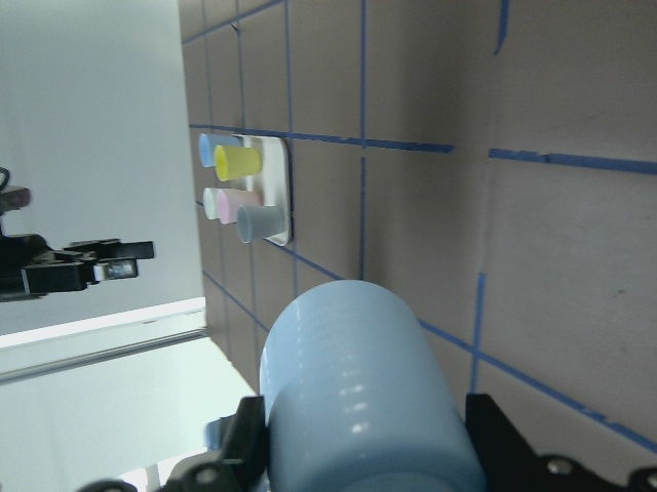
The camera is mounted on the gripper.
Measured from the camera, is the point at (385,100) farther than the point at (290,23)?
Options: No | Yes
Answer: No
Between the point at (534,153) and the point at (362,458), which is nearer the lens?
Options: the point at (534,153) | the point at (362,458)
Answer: the point at (362,458)
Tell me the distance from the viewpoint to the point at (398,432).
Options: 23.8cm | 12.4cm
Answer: 12.4cm
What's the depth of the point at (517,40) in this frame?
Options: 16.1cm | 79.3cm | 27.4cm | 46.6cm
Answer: 46.6cm
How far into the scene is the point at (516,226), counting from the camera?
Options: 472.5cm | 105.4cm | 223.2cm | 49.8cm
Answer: 49.8cm
